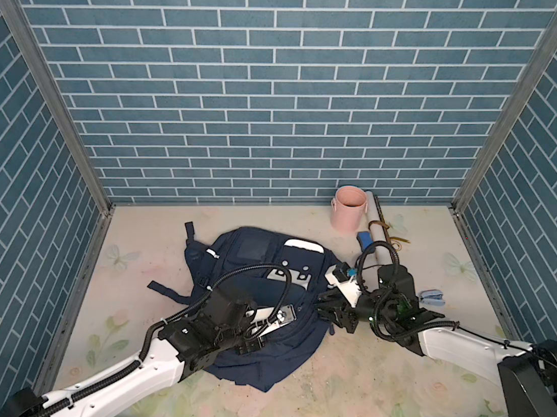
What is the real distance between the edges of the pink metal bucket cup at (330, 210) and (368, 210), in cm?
11.1
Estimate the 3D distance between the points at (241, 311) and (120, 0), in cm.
71.5
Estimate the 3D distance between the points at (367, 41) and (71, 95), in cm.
75.8
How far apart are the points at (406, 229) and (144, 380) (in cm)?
94.0
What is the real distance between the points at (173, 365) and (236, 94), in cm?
71.0
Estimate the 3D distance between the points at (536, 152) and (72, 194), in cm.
124.9
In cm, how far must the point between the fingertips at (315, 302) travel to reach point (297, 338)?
9.3
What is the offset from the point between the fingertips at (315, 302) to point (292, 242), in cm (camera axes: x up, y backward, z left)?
13.7, -21.6, 3.9
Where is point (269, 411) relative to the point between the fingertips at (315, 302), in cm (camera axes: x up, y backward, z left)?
-23.9, 3.0, 10.8
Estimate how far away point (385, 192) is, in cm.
124.2
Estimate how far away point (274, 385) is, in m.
0.855
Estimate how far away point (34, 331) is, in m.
0.905
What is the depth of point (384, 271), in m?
0.732
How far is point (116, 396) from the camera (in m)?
0.475
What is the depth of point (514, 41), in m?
0.877
